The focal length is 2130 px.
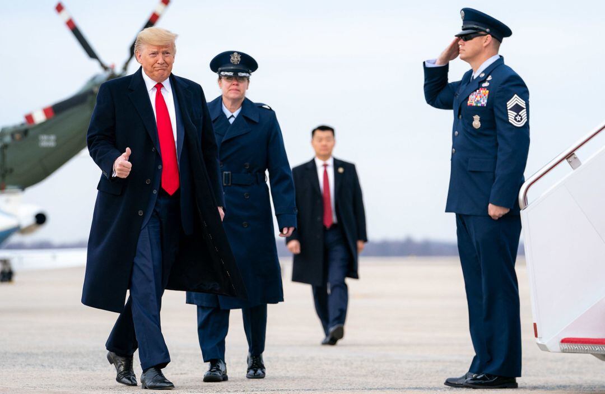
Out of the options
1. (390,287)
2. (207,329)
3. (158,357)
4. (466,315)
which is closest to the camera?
(158,357)

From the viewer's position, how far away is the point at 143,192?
11766 millimetres

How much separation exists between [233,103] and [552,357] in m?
5.02

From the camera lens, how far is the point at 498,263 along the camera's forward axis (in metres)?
12.1

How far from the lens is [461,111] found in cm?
1258

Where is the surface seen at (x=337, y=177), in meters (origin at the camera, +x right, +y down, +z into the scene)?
(0.37, -0.20, 22.30)

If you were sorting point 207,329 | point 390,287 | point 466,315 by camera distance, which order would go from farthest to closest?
point 390,287 → point 466,315 → point 207,329

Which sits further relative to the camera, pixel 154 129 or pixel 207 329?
pixel 207 329

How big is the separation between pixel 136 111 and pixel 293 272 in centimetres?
1009

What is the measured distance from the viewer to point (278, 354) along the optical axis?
18203mm

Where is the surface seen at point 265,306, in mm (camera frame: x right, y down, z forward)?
(-259, 760, 14797)

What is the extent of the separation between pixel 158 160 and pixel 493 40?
2.15 meters

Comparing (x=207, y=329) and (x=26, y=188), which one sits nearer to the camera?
(x=207, y=329)

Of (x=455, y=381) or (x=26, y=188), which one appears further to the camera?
(x=26, y=188)

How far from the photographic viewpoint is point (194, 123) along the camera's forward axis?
1234 centimetres

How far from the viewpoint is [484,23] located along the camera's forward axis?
12.4m

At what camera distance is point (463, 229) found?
12625 mm

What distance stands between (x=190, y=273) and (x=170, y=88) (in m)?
1.10

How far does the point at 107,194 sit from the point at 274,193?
277 centimetres

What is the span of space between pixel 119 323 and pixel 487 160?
2339 mm

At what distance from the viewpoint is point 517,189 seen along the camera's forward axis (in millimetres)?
11844

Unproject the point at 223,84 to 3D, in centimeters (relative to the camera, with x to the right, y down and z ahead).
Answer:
(-54, -77, 1461)

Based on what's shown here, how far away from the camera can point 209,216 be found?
12.1 meters
